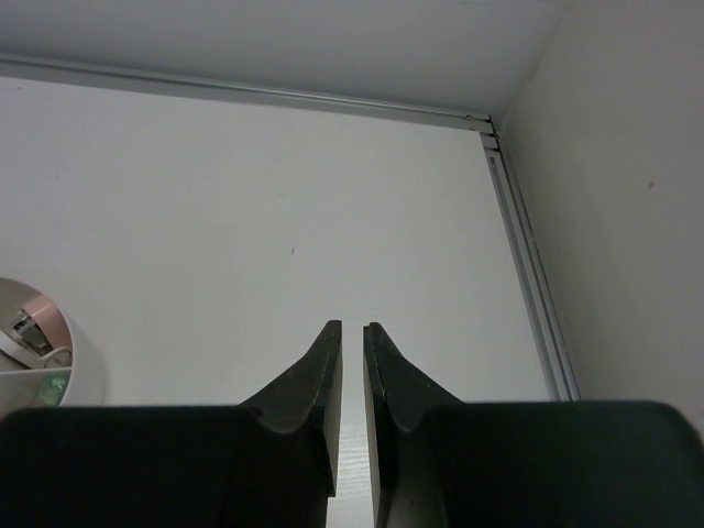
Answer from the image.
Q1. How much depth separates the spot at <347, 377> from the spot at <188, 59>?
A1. about 0.145 metres

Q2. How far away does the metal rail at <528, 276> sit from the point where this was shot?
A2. about 0.534 metres

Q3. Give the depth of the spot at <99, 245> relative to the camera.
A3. about 0.426 metres

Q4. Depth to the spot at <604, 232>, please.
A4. about 0.490 metres

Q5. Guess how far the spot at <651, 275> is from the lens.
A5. about 0.431 metres

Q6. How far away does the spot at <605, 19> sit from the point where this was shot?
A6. about 0.489 metres

